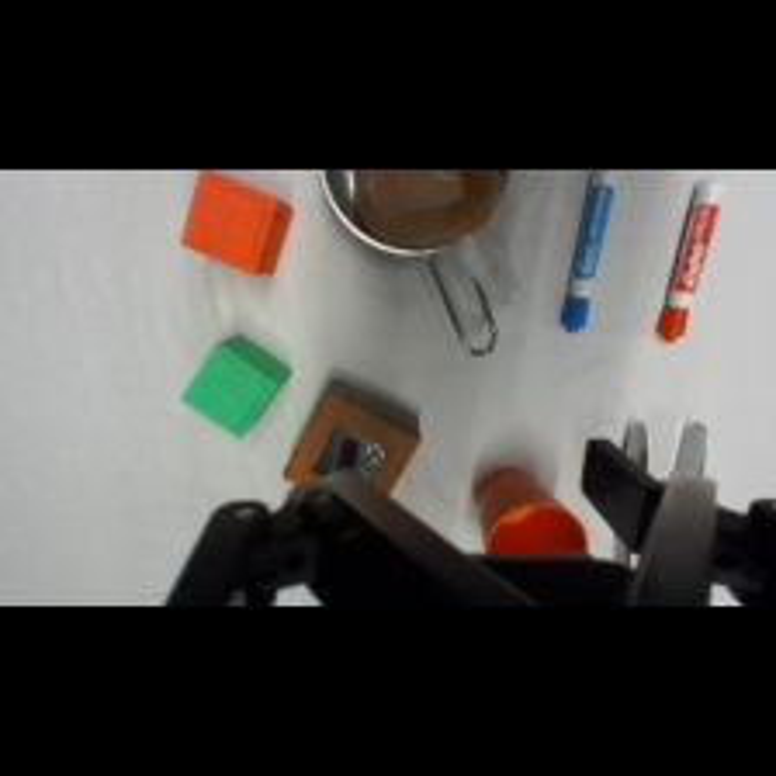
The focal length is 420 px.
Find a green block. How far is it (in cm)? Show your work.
Pixel: (237, 386)
Endpoints: (206, 364), (270, 406)
Apparent size = sqrt((270 - 206)^2 + (406 - 364)^2) = 77 px
Physical size ≈ 5.7 cm
Distance = focal length * physical size / apparent size = 420 * 5.7 / 77 = 31.1 cm
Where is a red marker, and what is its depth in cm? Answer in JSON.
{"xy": [687, 265], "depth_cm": 34.1}
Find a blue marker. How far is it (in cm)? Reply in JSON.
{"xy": [587, 258], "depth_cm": 33.7}
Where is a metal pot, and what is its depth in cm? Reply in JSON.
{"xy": [417, 206], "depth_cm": 27.9}
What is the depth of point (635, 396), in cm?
38.2
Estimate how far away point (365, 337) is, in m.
0.37
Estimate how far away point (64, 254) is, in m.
0.35
